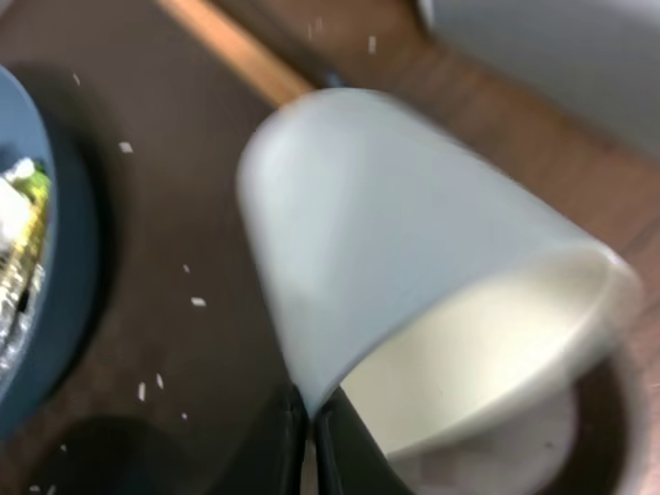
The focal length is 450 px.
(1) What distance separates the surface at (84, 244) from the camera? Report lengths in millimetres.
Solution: 187
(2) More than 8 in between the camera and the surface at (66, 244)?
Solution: No.
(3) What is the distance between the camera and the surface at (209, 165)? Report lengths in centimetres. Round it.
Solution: 20
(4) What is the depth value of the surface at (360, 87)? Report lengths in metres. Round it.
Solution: 0.19
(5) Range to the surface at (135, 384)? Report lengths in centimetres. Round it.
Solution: 19
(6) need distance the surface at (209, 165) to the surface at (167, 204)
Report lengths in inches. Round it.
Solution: 1
